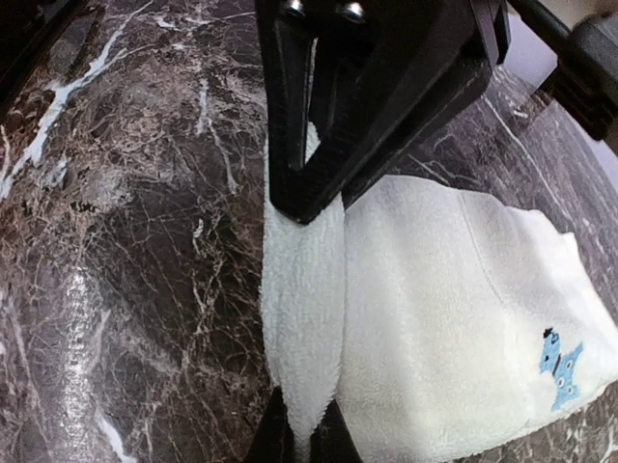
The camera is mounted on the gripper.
(1) how much do we shift the wrist sideways to center the fingers on the towel at 435,308
Give it in inches.
Solution: That's 2.3 inches to the right.
(2) Tool tip moves 0.7 inches along its heading. Still short of the towel at 435,308 afterwards?
Solution: Yes
